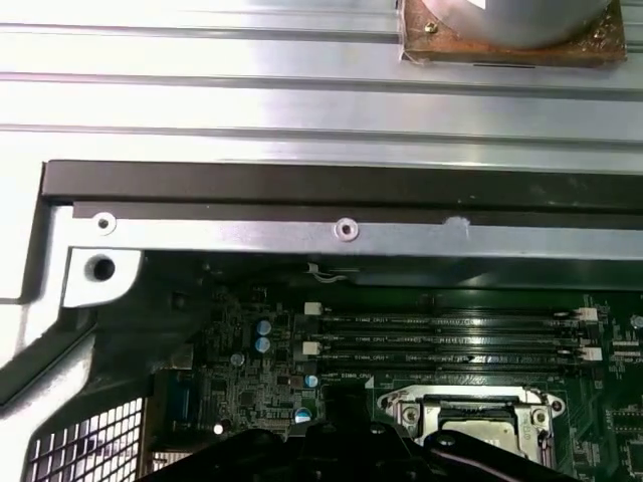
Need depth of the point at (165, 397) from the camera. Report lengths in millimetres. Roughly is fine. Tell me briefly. Close to 204 mm.
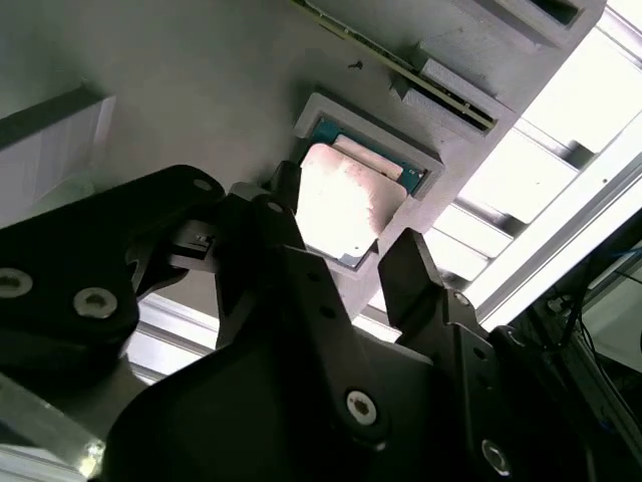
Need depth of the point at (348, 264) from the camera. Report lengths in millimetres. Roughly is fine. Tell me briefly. Close to 179 mm.
